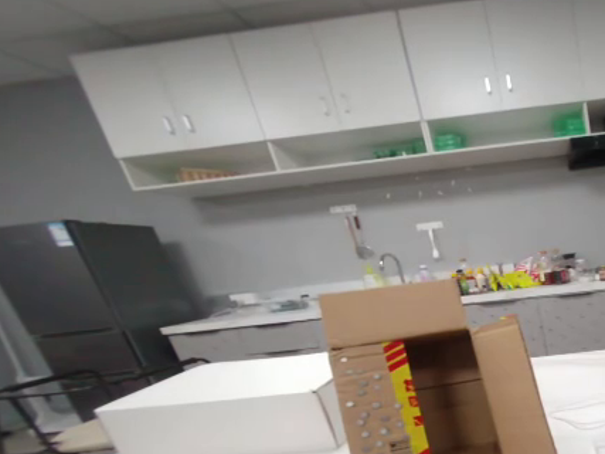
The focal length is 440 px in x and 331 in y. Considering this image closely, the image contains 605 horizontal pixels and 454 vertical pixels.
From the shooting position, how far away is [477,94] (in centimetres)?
238.7

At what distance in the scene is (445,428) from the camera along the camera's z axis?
571 mm

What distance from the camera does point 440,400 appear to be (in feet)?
1.926

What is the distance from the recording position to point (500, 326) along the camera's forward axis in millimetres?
405

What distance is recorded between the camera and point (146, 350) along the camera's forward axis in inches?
128.35

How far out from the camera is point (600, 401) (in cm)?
55.1

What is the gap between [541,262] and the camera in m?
2.302

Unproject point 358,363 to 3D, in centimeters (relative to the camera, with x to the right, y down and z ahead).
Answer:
(3.8, 18.0, 48.0)

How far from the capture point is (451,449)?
551mm

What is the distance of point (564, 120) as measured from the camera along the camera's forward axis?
2.314 m

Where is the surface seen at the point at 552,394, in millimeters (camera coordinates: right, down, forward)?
(374, 357, 641)
